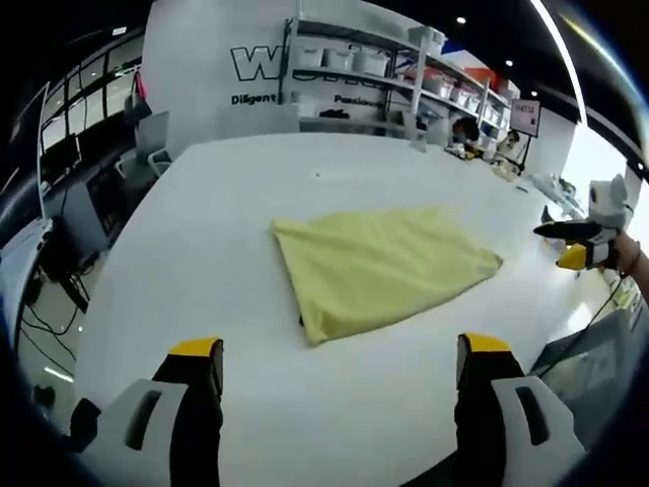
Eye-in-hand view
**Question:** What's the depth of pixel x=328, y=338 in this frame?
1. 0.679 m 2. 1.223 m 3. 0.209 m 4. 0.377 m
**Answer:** 3.

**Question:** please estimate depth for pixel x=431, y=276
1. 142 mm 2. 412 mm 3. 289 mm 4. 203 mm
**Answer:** 3.

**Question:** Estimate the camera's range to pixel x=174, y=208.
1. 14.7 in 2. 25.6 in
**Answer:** 1.

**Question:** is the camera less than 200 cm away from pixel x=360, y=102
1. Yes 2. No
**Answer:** 2.

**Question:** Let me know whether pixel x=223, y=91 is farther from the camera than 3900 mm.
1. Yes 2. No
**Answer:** 2.

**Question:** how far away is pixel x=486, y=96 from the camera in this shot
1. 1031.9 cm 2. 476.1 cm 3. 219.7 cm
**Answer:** 3.

